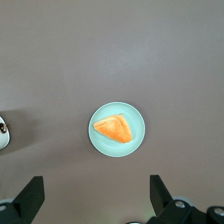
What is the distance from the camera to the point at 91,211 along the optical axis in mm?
704

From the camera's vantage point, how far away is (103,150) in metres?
0.652

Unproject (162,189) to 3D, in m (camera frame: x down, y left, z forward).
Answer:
(0.049, -0.032, 0.115)

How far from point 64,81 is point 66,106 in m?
0.088

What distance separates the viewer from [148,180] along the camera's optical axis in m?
0.696

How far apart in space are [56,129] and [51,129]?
19 millimetres

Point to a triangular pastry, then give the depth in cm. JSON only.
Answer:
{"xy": [113, 129], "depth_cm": 61.4}

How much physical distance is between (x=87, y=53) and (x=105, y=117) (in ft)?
0.753

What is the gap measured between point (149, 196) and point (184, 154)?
218 millimetres

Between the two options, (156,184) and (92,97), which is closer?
(156,184)

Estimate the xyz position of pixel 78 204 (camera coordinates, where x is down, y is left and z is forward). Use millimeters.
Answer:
(363, 131, 698)

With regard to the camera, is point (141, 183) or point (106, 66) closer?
point (106, 66)

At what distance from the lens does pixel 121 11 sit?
60.5 cm

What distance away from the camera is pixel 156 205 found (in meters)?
0.120

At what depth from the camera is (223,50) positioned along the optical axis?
25.10 inches

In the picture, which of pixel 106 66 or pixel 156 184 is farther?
pixel 106 66

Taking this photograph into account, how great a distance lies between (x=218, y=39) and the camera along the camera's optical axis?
632mm

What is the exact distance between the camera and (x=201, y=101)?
26.01 inches
